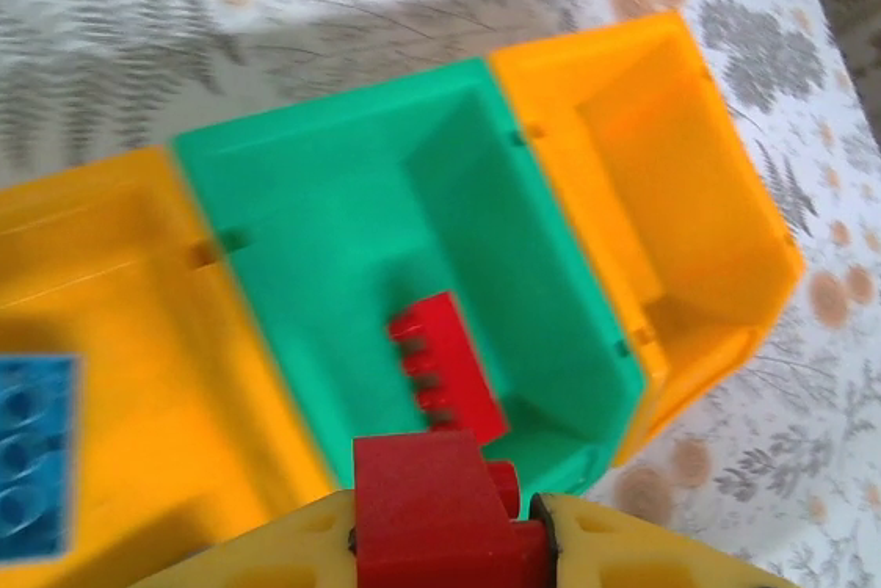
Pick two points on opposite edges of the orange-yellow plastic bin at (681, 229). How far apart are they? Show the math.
Real size: about 17.9 cm
Edge pixels: (604, 29), (716, 383)
Size in the image = sqrt((716 - 604)^2 + (383 - 29)^2) = 371 px
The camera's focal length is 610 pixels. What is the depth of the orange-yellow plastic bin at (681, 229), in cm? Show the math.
Depth = focal length * real size / size in the image = 610 * 17.9 / 371 = 29.4 cm
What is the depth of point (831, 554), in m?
0.370
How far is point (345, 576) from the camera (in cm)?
6.7
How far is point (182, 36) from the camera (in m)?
0.262
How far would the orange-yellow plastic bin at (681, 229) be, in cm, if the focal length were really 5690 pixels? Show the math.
Depth = focal length * real size / size in the image = 5690 * 17.9 / 371 = 274.5 cm
